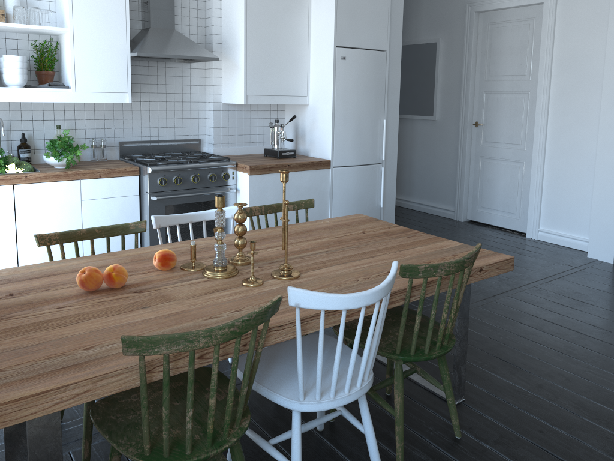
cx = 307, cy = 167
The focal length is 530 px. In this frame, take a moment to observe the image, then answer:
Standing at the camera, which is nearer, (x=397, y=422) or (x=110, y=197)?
(x=397, y=422)

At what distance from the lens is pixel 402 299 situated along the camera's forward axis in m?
1.91

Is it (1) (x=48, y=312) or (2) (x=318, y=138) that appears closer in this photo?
(1) (x=48, y=312)

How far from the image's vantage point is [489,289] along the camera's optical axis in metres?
3.92

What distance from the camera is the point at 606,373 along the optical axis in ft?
9.01

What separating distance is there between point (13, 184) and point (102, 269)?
1.73 m

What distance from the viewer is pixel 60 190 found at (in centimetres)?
350

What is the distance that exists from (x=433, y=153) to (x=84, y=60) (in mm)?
4180

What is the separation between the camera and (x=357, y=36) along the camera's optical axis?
4.42 m

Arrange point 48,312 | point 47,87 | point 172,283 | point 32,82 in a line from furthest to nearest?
point 32,82, point 47,87, point 172,283, point 48,312

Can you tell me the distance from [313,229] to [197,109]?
221 centimetres

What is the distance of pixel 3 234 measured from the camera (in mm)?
3335

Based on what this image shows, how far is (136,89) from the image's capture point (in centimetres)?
422

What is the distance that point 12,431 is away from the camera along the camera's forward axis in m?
1.88

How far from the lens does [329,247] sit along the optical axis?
7.98 ft

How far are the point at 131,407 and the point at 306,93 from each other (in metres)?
3.29

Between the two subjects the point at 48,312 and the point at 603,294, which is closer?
the point at 48,312

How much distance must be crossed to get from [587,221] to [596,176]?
516mm

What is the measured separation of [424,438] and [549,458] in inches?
19.0

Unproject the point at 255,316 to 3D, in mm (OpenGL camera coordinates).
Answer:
(-141, -404, -1432)

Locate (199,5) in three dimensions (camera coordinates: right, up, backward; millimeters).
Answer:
(-903, 1368, -4454)

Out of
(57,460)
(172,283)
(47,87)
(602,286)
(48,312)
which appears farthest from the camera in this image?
(602,286)

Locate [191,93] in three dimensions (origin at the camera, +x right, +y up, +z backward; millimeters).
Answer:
(-984, 627, -4503)
